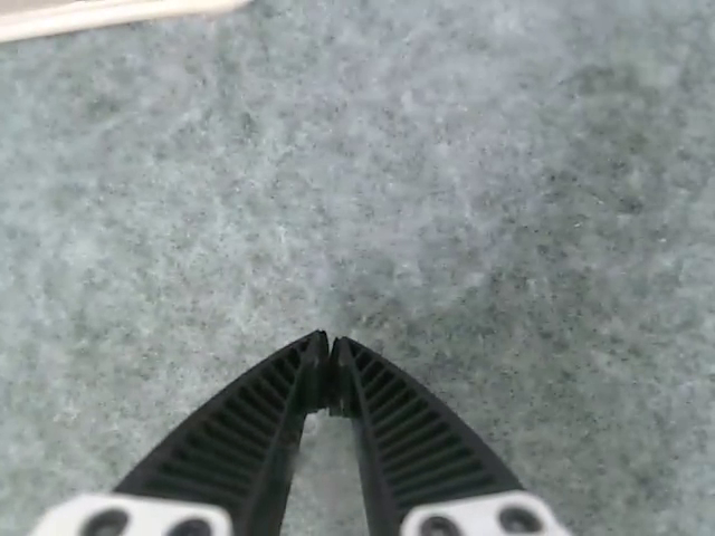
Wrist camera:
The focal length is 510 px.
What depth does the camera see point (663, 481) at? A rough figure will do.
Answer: Looks like 5 inches.
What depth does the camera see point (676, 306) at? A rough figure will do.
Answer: Looks like 5 inches.
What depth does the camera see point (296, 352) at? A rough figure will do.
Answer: Looks like 5 inches.
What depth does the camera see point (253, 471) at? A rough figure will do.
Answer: Looks like 3 inches.
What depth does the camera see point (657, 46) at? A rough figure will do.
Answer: Looks like 6 inches.
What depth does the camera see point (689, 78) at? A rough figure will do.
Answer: Looks like 5 inches.
